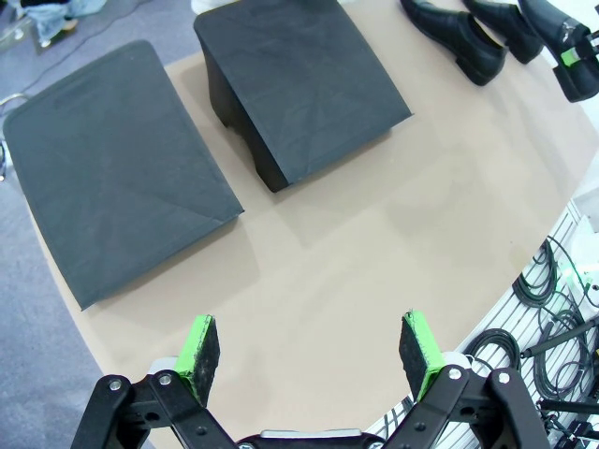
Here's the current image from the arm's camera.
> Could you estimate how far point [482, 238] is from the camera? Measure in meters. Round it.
It's 0.48 meters away.
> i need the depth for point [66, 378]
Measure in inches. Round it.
It's about 40 inches away.
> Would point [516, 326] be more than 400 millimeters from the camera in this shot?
Yes.
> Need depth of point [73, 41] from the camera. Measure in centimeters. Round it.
Maybe 149 centimeters.
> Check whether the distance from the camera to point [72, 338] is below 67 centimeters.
No.
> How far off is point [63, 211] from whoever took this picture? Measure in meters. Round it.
0.30 meters, roughly.
